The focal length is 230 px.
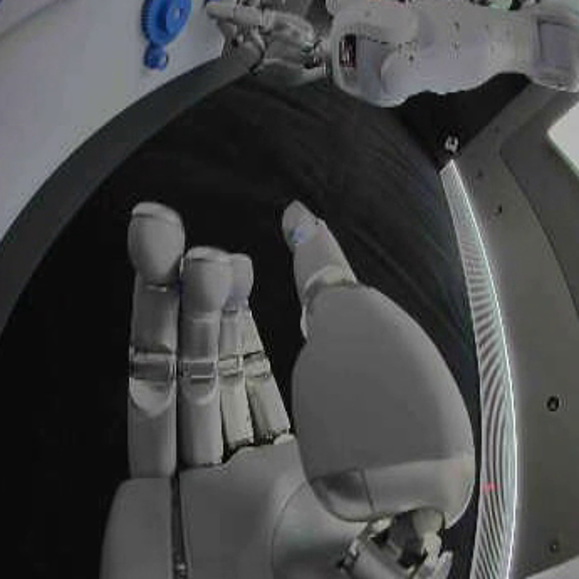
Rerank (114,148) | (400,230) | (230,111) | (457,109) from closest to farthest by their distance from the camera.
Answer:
(114,148) < (230,111) < (400,230) < (457,109)

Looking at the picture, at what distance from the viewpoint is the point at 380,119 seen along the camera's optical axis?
1801 millimetres

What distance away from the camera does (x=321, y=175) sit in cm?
110.0

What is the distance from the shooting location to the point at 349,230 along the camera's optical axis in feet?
3.518

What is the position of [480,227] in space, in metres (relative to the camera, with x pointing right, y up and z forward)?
(1.720, 0.485, 1.590)

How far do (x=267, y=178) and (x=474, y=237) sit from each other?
1.915 metres

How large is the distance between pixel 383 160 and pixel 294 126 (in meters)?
0.777

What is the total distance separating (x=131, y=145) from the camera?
236 mm

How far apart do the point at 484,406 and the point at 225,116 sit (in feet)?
6.718

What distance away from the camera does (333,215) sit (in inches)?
41.09

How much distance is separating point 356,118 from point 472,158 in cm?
149.2

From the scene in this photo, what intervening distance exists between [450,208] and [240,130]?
2.242 m

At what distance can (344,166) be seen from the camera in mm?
1229

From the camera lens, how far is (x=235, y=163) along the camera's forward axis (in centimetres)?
86.7

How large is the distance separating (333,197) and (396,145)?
1.239 m

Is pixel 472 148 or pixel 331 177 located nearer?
pixel 331 177

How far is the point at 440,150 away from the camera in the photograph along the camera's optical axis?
220.9 centimetres

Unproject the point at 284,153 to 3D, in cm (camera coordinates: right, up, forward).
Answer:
(-2.6, 52.3, 102.3)

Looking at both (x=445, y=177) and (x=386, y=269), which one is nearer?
(x=386, y=269)

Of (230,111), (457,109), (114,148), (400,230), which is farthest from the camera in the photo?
(457,109)

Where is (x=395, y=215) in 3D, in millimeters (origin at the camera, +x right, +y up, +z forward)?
(672, 387, 1335)

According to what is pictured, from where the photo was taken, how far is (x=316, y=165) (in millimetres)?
1107
